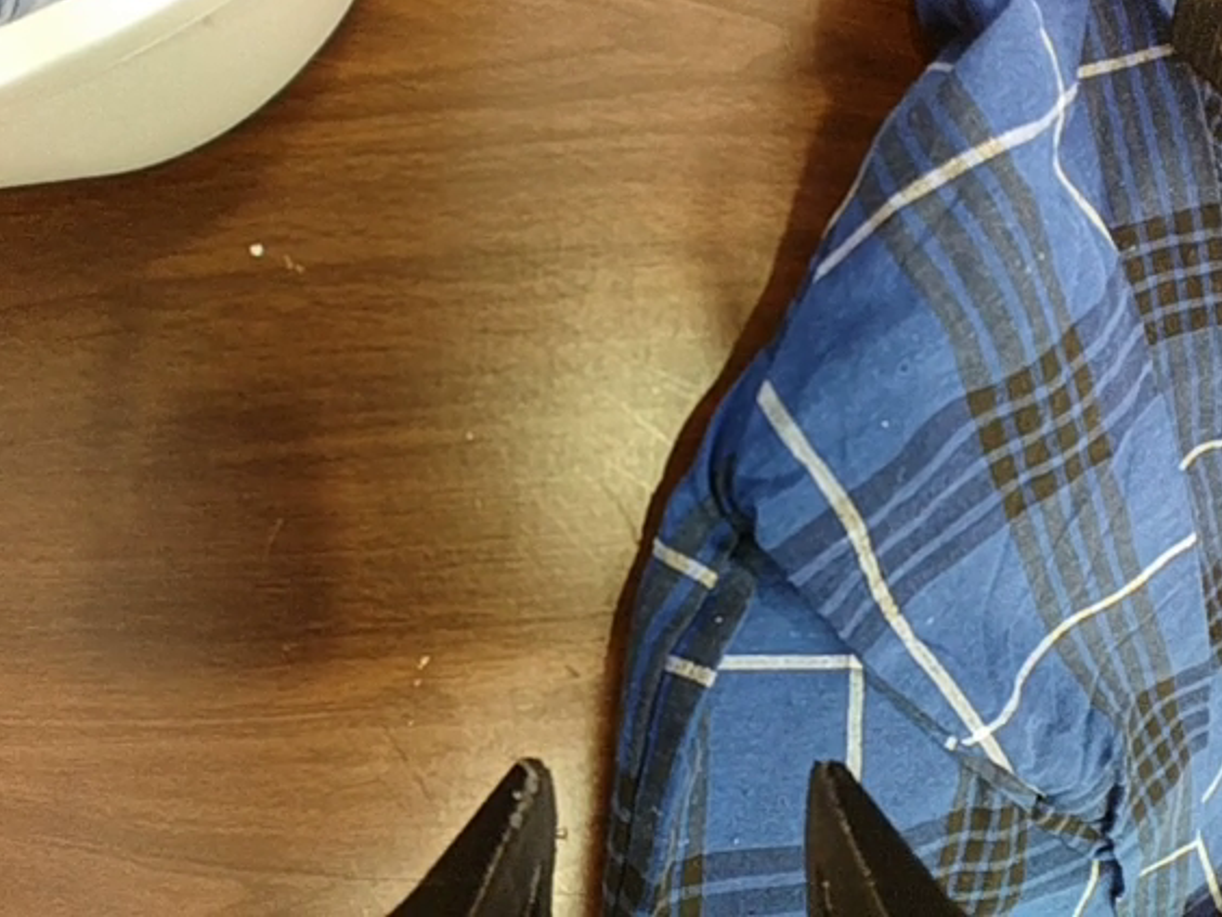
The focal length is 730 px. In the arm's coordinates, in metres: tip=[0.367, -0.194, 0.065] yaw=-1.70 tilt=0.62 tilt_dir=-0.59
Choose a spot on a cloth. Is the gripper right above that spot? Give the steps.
Cloth: pixel (1004, 543)
Going straight down, the gripper lands at: (609, 711)
Error right in the picture ≈ 0.093 m
Error up in the picture ≈ 0.032 m
Picture right, in the arm's axes = (cos(yaw), sin(yaw)) = (cos(-1.70), sin(-1.70)) = (-0.129, -0.992)
Picture up, in the arm's axes = (-sin(yaw), cos(yaw)) = (0.992, -0.129)
Move = error right × picture right + error up × picture up = 0.093 × (-0.129, -0.992) + 0.032 × (0.992, -0.129) = (0.020, -0.096) m
Target = tip + move = (0.367, -0.194) + (0.020, -0.096) = (0.387, -0.290) m
Distance to move = √(0.020² + (-0.096)²) = 0.098 m
Lined up (within 0.02 m)? 0.098 ≥ 0.02, so no
